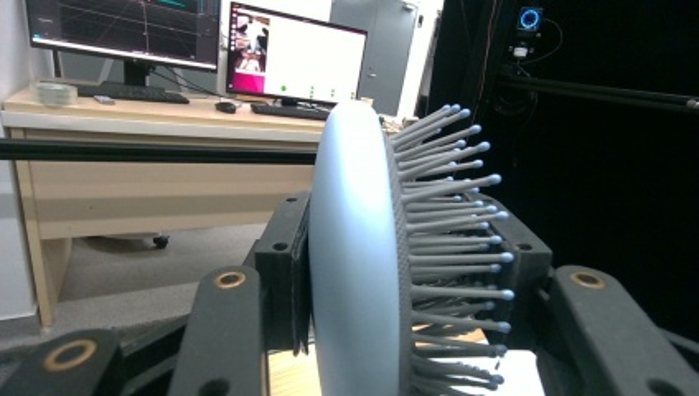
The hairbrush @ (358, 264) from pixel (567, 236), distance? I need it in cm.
138.0

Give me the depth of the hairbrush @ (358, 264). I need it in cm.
6.8

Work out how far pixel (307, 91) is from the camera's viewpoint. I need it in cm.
165.4

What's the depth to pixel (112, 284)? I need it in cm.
143.5

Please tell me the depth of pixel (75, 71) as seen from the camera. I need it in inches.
69.1

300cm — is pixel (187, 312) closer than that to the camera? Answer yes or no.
yes

